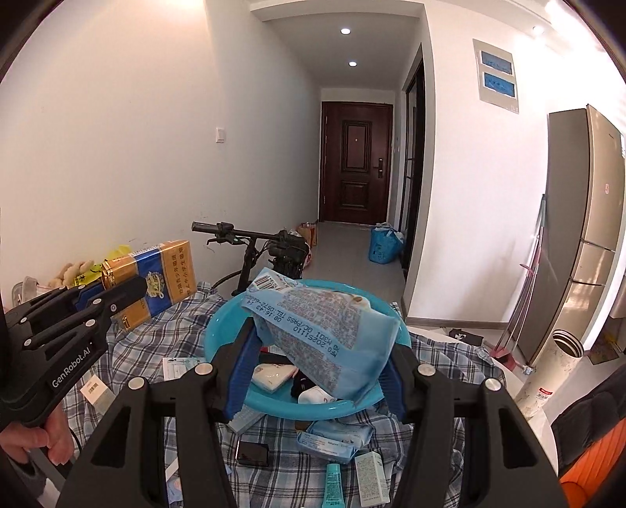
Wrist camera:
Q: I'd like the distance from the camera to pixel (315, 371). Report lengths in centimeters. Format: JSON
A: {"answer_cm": 8.7}
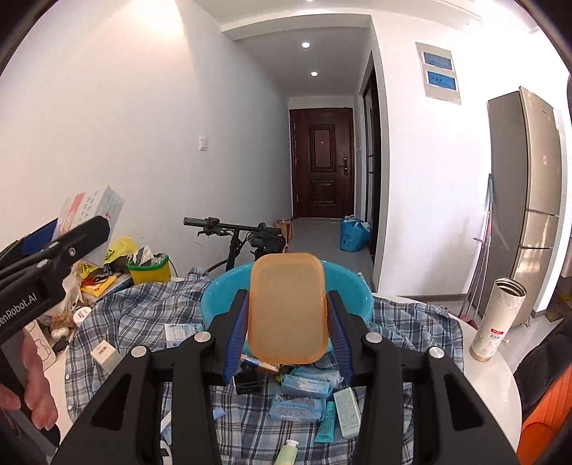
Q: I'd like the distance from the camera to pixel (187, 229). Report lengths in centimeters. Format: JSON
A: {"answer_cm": 128.6}
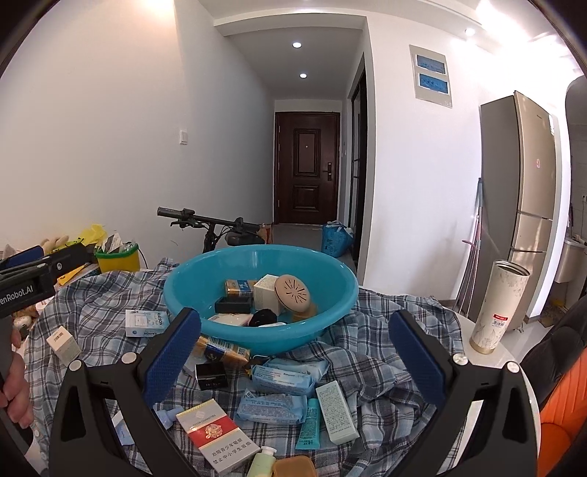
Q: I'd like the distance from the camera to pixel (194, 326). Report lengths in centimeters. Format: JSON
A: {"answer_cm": 9.5}
